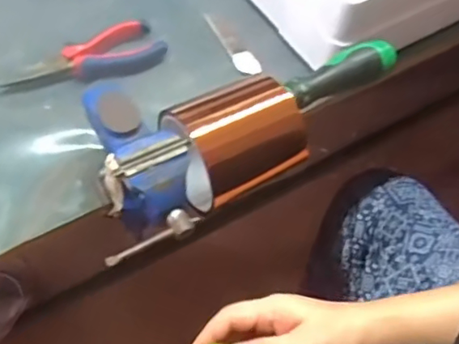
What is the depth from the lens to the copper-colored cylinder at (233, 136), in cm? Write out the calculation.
Edges: (187, 179), (307, 132)
Physical span parallel to the image plane ≈ 10.4 cm
Apparent span = √((307 − 187)² + (179 − 132)²) = 129 px
Focal length ≈ 570 px
Distance from the camera = focal length × physical span / apparent span = 570 × 10.4 / 129 = 46.0 cm
